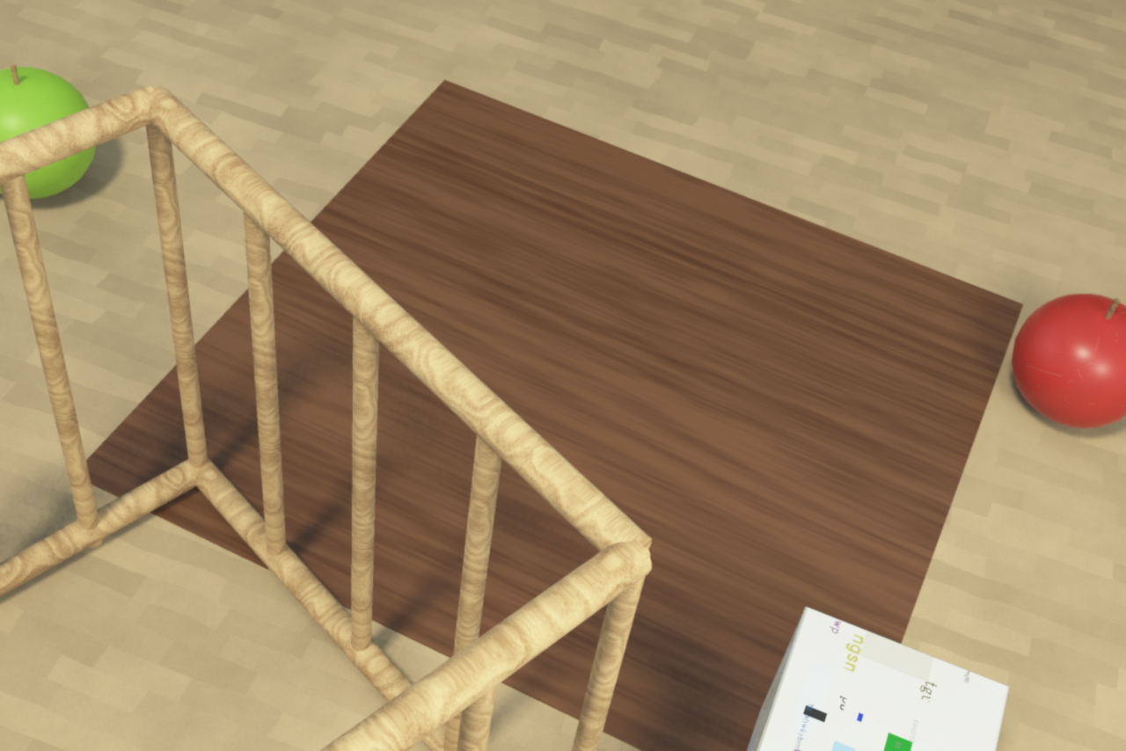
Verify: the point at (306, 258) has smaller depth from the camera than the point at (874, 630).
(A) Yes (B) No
(A) Yes
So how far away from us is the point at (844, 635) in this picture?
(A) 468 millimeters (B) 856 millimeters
(A) 468 millimeters
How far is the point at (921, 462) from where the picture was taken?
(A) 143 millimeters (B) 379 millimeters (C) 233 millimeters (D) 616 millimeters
(D) 616 millimeters
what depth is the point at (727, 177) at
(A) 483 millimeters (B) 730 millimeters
(B) 730 millimeters
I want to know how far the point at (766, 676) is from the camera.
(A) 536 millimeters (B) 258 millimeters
(A) 536 millimeters
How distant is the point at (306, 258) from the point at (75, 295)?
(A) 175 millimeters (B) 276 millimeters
(B) 276 millimeters
